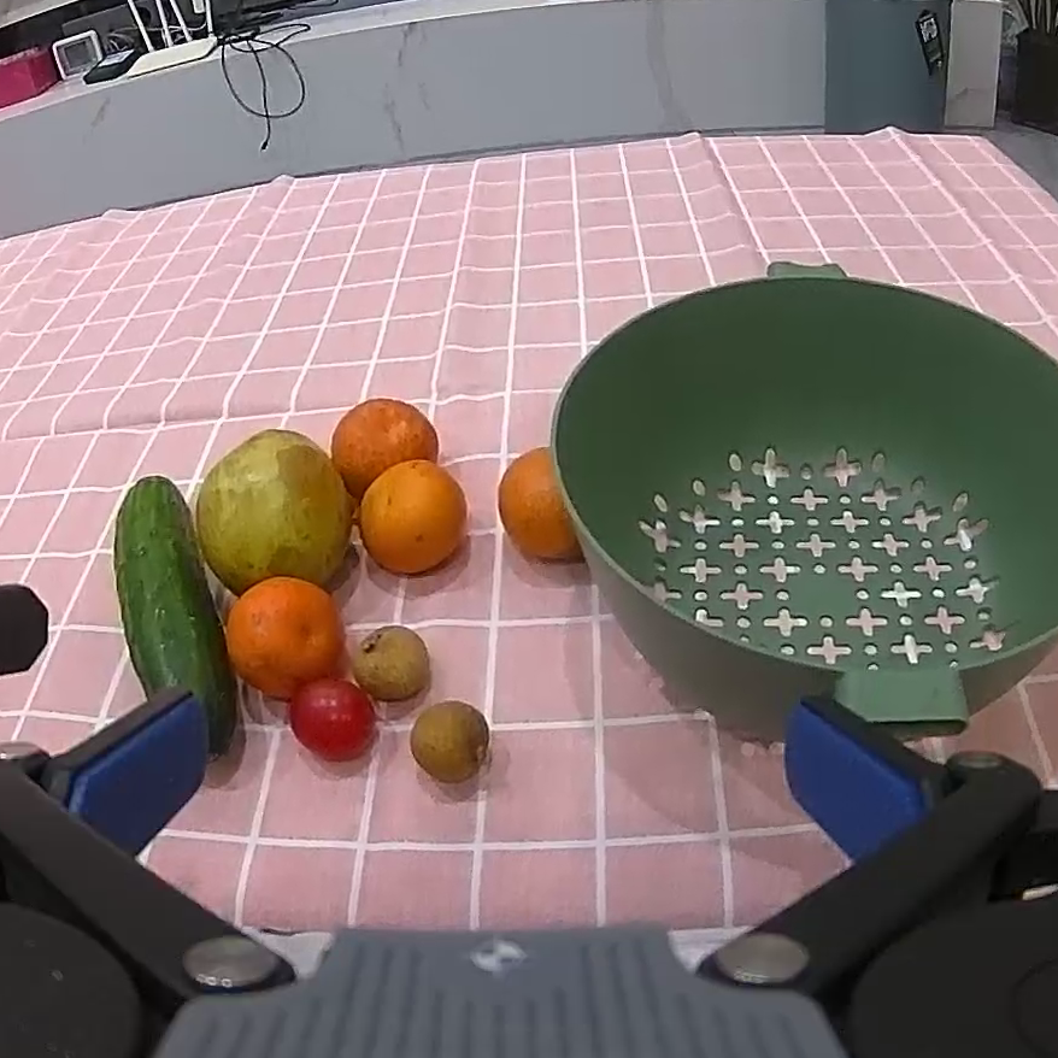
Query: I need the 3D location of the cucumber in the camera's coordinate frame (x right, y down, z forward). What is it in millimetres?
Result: (-117, 54, 307)
